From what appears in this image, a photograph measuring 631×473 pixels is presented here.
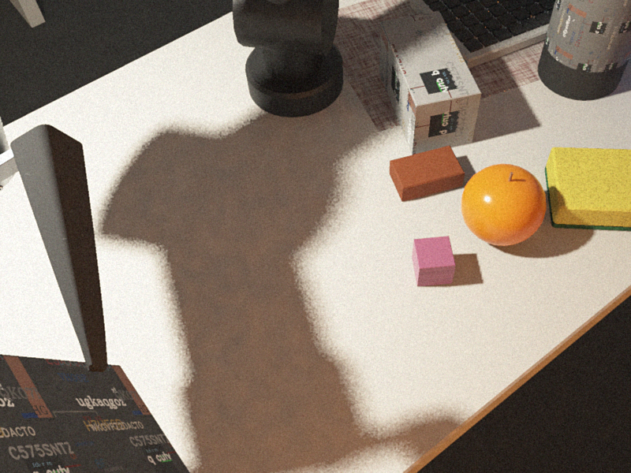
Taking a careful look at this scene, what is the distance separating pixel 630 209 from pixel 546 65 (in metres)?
0.20

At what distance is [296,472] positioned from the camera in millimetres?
524

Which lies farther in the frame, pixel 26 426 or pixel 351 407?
pixel 351 407

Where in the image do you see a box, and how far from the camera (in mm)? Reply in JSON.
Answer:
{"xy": [427, 82], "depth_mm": 656}

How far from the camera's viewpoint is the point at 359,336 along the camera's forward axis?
0.59 metres

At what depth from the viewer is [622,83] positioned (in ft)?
2.42

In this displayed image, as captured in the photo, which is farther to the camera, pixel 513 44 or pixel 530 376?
pixel 513 44

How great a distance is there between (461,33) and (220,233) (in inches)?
14.30

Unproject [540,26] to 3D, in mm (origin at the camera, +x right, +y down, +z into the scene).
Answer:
(257, -240, 777)

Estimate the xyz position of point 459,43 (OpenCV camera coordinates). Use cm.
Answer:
(16.3, -21.8, 76.8)

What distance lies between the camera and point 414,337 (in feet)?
1.91

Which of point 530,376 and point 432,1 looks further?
point 432,1

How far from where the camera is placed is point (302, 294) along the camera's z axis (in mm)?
613

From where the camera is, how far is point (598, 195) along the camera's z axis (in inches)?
24.23

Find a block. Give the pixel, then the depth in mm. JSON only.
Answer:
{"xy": [433, 261], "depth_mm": 588}

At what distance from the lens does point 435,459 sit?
116.1 cm

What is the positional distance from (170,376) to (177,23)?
1493 millimetres

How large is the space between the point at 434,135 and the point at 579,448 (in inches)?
29.25

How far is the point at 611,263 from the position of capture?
612mm
